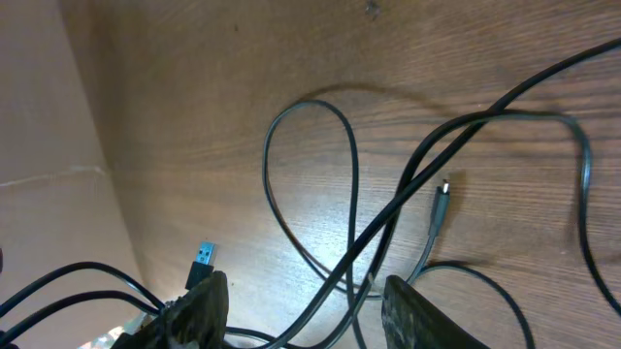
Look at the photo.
Give me the range from the camera to the spot at pixel (559,32). Give it in inches. A rough figure will do. Leave out the unit.

6

How far into the scene is the spot at pixel (75,45), counting from the camera (inches)? A rough figure will do. Leave out the unit.

28

Which one is more distant from the lens: the spot at pixel (57,102) or the spot at pixel (245,89)?

spot at pixel (57,102)

How far is the spot at pixel (123,169) from me, looking through this camera (inches)? A rough figure will do. Leave out the unit.

27

What depth does the camera see the spot at pixel (260,207) at (inches)? A rough figure will do. Leave out the unit.

14

